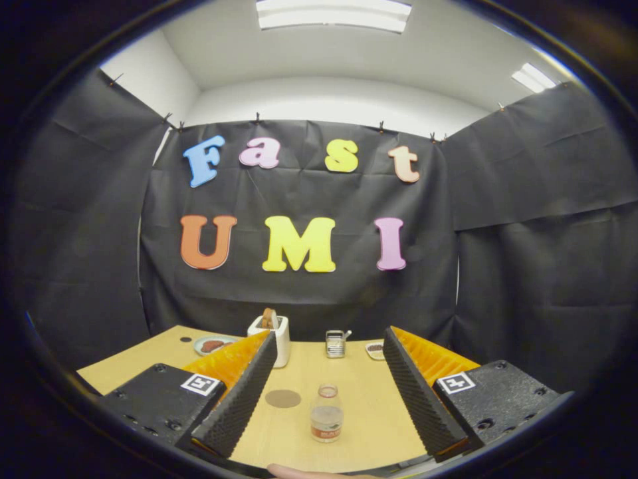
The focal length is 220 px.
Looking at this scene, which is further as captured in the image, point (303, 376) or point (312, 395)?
point (303, 376)

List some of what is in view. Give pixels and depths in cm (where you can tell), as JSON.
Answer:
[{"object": "bottle", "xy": [326, 414]}, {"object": "coaster", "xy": [283, 398], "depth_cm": 41.8}, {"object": "pale wood-grain table", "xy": [363, 432]}]

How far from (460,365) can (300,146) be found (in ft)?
4.292

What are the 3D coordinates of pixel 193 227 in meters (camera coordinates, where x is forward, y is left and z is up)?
(1.036, 0.675, 0.081)

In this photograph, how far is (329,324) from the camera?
96.6 centimetres

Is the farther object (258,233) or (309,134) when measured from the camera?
(309,134)

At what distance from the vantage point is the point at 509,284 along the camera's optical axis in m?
0.706

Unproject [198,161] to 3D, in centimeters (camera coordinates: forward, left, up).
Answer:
(111.6, 74.6, 55.6)

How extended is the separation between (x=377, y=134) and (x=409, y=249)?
86.2 centimetres

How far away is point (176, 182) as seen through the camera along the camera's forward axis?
108.7 centimetres

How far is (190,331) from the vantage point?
2.666ft

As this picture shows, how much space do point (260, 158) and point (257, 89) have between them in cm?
96.6

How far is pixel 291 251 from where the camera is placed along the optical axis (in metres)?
1.034

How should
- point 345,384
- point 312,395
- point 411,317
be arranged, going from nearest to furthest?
point 312,395 → point 345,384 → point 411,317

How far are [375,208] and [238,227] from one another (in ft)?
2.336

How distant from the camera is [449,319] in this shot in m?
1.000

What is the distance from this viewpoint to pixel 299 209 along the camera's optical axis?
1.088 m

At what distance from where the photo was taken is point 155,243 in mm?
974
